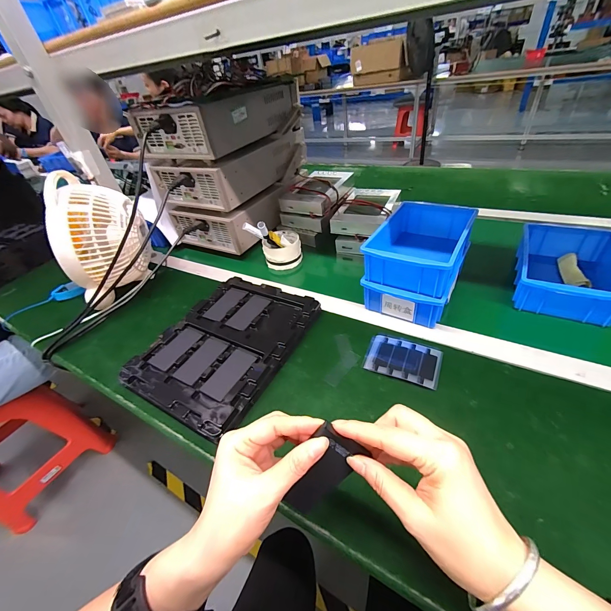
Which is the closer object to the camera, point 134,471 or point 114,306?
point 114,306

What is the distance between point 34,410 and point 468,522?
1.232 metres

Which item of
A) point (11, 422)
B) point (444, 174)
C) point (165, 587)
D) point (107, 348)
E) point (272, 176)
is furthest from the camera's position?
point (11, 422)

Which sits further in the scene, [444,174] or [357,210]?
[444,174]

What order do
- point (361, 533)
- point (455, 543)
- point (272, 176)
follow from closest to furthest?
point (455, 543), point (361, 533), point (272, 176)

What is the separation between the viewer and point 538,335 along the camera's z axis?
0.553 m

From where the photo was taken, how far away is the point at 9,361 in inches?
31.31

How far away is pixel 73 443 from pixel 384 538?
121.2cm

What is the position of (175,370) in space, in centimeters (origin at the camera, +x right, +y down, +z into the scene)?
(-20.0, 10.1, 45.7)

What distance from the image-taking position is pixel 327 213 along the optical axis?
70.6 centimetres

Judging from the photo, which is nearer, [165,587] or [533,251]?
[165,587]

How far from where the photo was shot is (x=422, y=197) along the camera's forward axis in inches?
35.89

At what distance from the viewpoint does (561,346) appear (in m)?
0.535

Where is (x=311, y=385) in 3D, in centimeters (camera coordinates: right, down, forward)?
(0.9, 11.6, 43.1)

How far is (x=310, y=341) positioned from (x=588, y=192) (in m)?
0.894

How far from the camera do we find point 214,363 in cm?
45.5

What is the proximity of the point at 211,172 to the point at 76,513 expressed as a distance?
4.333ft

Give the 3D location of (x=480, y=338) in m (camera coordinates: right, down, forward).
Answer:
(0.272, 0.051, 0.460)

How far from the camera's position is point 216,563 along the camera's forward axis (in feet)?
0.672

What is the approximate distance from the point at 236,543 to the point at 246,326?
0.337 meters

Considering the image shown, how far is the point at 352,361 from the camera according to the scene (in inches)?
17.89

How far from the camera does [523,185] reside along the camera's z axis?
868mm

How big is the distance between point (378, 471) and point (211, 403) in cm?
25.5
